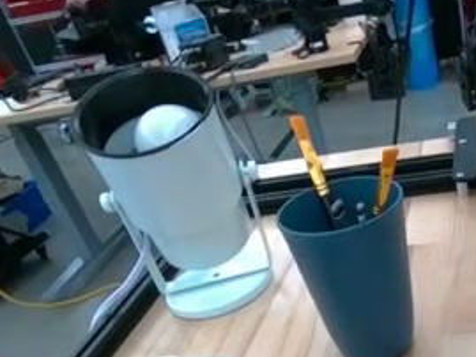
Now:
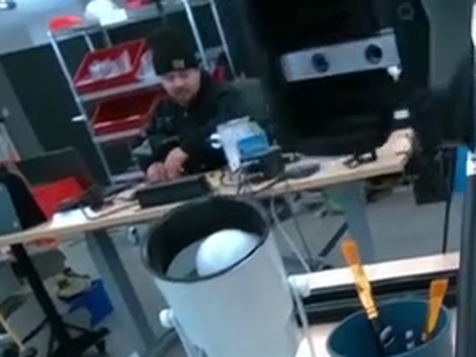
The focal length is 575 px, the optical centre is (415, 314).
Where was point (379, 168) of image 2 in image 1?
[331, 59]
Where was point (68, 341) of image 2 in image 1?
[4, 246]
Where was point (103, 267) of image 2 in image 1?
[36, 167]
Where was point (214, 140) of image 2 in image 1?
[149, 24]
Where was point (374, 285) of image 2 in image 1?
[326, 174]
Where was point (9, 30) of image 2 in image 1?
out of view
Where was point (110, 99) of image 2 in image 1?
out of view
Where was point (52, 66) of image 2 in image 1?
out of view
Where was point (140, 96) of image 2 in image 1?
out of view
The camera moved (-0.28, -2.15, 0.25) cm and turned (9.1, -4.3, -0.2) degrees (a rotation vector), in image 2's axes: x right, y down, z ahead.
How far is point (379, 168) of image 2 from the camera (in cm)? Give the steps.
Same point in image 1: (331, 59)
Lens distortion: small
Without the rotation = (331, 59) rotated by (-9.1, 4.3, 0.2) degrees = (379, 163)
Shift in y = 163 − 168 = -5 px, too small to triangulate
Depth ≈ 193.0 cm
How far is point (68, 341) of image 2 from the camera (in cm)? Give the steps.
Same point in image 1: (4, 246)
Lens distortion: too large to triangulate
Depth ≈ 277.3 cm
